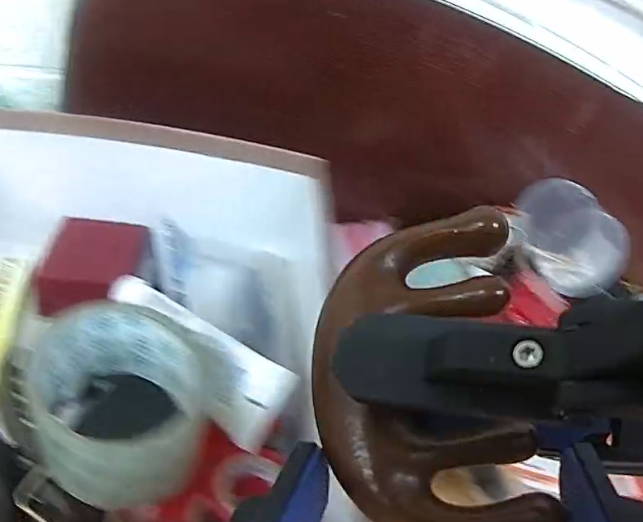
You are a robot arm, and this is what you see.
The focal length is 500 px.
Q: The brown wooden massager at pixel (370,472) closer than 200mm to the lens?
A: yes
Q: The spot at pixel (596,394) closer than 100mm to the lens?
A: yes
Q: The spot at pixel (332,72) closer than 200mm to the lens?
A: no
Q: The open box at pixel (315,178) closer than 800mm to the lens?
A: yes
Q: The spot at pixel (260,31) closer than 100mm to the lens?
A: no
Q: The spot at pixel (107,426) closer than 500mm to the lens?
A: yes
